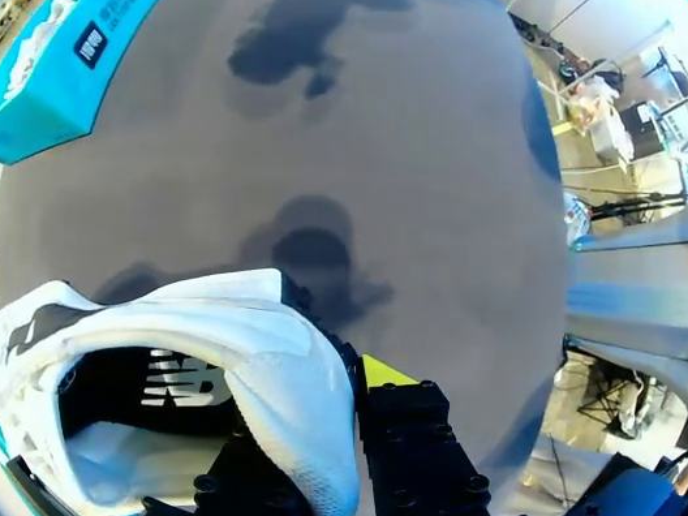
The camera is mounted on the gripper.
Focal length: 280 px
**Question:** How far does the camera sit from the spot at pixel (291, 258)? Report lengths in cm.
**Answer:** ~24.3 centimeters.

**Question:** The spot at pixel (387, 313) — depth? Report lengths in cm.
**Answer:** ~25.3 centimeters.

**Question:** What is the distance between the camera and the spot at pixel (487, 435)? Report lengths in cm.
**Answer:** ~26.6 centimeters.

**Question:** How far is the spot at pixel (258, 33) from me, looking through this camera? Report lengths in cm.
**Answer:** ~24.2 centimeters.

